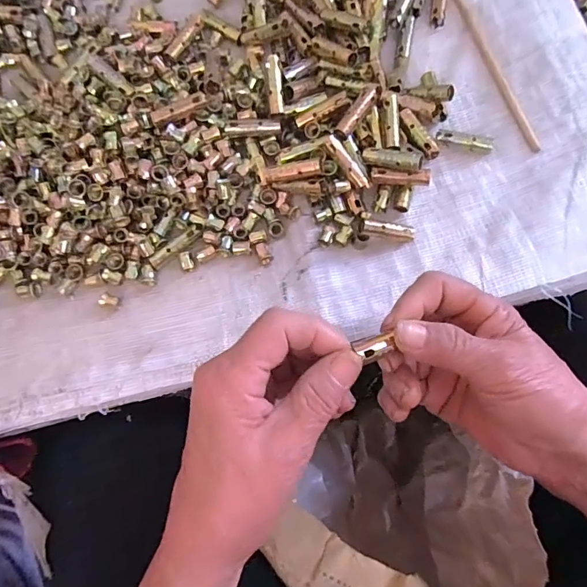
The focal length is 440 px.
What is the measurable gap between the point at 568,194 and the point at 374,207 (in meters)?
0.14

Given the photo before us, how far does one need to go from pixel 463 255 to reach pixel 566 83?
0.516 feet

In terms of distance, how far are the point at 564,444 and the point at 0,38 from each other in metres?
0.48

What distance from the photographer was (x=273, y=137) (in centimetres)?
32.0

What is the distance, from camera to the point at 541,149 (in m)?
0.32

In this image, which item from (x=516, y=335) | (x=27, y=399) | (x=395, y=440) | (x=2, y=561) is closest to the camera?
(x=516, y=335)

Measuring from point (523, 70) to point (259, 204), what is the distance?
0.762 feet

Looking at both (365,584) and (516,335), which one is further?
(365,584)

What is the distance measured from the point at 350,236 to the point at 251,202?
0.248 feet

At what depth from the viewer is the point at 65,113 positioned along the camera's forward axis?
31.7 centimetres

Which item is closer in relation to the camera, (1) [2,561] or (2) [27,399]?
(2) [27,399]

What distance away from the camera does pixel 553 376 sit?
0.22m

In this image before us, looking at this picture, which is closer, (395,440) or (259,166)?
(259,166)

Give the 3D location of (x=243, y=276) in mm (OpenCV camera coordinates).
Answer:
(-36, -12, 312)

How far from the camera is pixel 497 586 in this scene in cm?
35.8

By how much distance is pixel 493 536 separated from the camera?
1.133 ft

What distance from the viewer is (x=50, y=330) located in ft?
1.01

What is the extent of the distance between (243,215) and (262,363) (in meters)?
0.14

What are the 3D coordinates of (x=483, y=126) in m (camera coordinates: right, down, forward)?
(0.145, -0.128, 0.328)

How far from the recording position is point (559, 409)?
216 millimetres

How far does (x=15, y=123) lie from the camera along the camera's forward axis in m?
0.32

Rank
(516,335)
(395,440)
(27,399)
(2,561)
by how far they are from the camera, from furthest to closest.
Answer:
1. (395,440)
2. (2,561)
3. (27,399)
4. (516,335)

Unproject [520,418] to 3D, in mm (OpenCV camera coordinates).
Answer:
(116, 63, 222)
